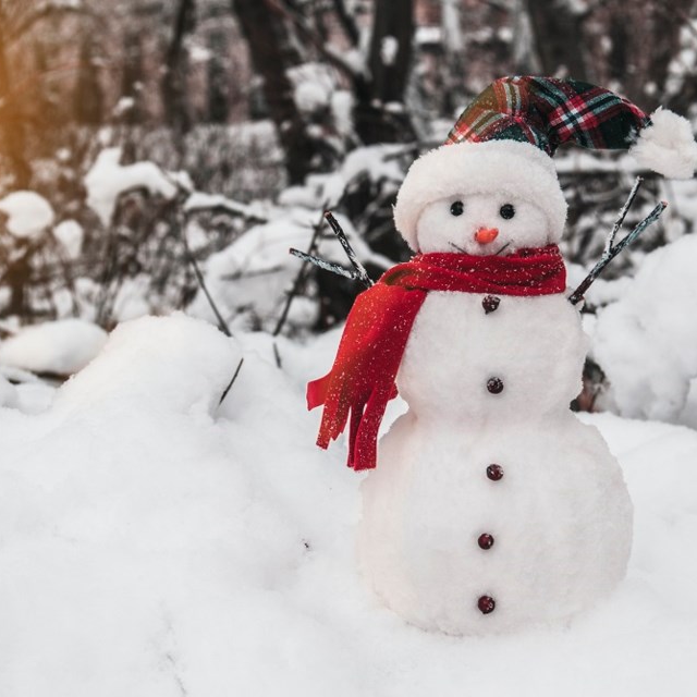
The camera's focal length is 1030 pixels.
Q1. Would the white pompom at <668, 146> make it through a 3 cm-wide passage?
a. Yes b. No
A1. b.

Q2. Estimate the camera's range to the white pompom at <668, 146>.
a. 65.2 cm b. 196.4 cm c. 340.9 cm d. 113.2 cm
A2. a.

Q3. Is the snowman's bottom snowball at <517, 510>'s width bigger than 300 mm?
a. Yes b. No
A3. b.

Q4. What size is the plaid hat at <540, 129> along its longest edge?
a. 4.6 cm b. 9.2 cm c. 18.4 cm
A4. c.

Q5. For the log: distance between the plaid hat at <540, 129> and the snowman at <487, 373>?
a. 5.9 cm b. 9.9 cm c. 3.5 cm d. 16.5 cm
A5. d.

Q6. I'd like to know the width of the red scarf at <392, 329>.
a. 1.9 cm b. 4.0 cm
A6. b.

